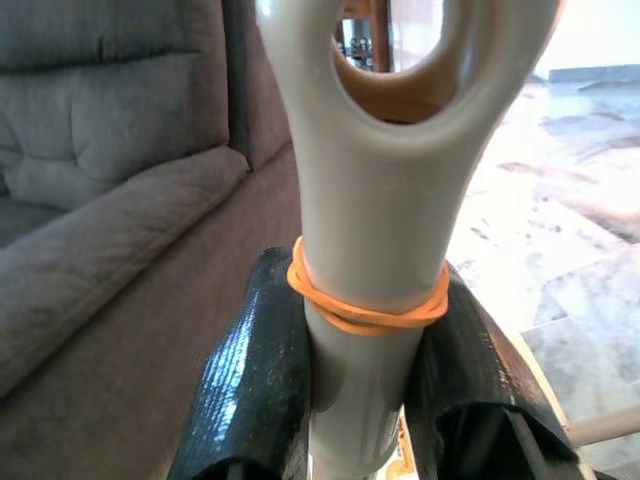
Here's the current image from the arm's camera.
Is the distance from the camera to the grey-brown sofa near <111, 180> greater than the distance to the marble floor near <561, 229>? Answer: no
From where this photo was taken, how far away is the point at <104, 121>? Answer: 791 millimeters
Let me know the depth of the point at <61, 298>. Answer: 513 millimeters
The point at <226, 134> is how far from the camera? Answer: 825 millimeters
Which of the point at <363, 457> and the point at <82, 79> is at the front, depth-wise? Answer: the point at <363, 457>
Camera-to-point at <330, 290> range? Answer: 59 millimeters
